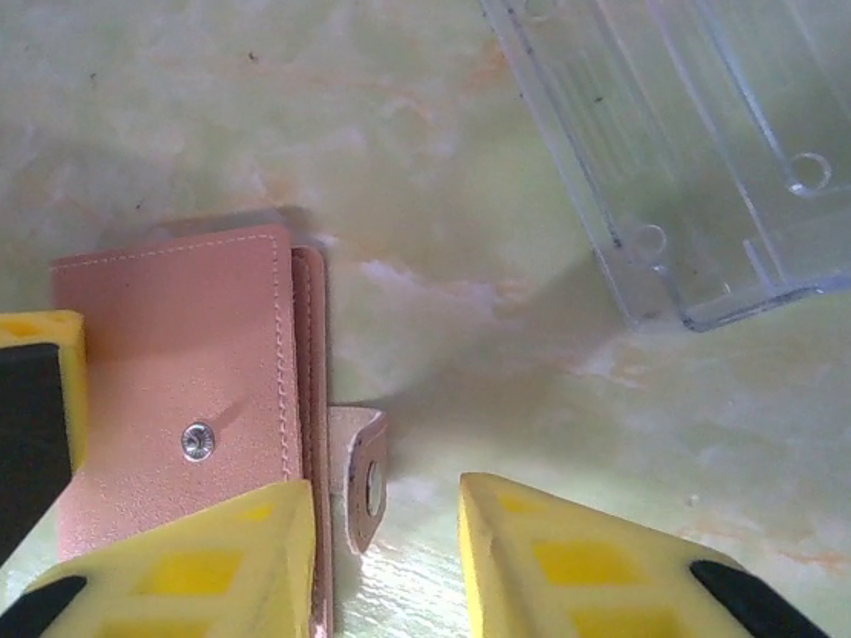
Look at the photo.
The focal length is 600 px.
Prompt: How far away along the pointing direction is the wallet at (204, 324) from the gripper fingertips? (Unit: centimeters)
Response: 7.1

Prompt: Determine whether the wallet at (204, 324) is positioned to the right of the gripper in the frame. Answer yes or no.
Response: No

